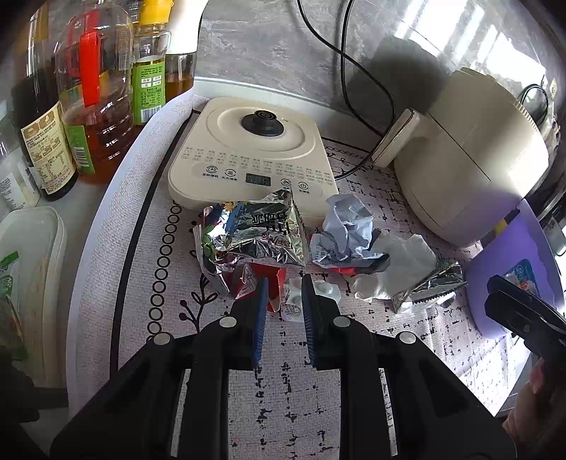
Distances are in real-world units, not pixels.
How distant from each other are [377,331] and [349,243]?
91mm

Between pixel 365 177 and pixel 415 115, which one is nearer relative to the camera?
pixel 415 115

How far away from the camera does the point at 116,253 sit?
137 millimetres

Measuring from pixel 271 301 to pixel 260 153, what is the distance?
15.1 cm

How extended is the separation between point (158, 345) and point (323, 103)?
1.268 feet

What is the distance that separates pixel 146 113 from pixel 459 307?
0.48m

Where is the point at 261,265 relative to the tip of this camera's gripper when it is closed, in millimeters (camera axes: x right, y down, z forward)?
(-14, -9, 15)

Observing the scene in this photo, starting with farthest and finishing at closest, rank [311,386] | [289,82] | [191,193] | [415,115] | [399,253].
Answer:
[289,82] > [415,115] > [399,253] > [191,193] > [311,386]

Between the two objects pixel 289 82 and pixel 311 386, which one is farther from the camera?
pixel 289 82

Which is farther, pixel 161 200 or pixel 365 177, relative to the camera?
pixel 365 177

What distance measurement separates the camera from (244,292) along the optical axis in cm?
14.5

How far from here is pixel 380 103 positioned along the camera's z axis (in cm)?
31.9

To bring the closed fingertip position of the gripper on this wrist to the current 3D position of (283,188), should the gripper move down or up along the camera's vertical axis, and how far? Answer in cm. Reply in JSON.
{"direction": "up", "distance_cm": 7.0}

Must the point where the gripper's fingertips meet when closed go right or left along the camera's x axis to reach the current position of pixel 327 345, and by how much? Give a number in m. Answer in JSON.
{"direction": "right", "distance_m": 0.017}

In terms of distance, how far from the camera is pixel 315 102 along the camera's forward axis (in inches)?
12.62

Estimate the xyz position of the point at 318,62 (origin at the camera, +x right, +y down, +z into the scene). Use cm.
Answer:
(5.6, -25.6, 26.5)

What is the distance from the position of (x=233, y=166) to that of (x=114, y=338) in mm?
183

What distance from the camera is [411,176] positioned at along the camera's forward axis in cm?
29.0

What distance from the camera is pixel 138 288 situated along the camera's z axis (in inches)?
5.28

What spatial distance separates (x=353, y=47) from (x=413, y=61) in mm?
116

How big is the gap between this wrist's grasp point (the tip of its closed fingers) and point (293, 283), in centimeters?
2.5

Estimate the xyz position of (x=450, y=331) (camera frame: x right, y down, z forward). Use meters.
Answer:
(0.215, 0.134, 0.191)

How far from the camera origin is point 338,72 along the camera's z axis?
278mm

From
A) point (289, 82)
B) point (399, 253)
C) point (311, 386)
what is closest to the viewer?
point (311, 386)

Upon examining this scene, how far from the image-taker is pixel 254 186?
19.1 cm

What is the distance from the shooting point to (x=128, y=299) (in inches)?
4.97

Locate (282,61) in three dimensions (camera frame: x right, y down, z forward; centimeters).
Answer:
(-0.1, -25.3, 26.3)
